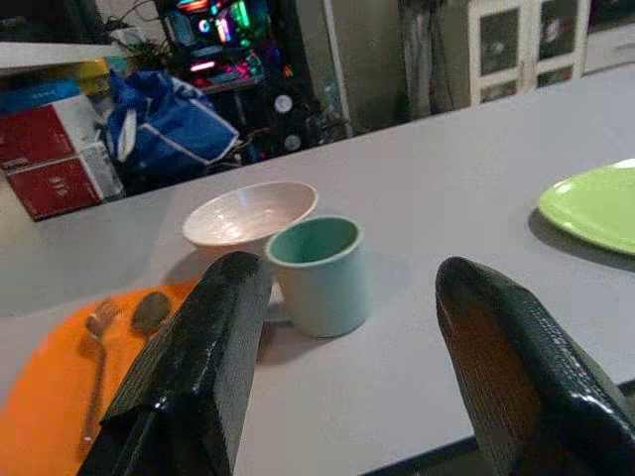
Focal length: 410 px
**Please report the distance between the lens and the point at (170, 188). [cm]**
80.5 cm

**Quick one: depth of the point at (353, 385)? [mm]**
298 mm

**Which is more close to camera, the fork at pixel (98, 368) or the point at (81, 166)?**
the fork at pixel (98, 368)

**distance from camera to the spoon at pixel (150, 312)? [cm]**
40.9 cm

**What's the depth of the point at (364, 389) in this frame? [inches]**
11.6 in

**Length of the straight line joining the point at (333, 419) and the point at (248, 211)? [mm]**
305 mm

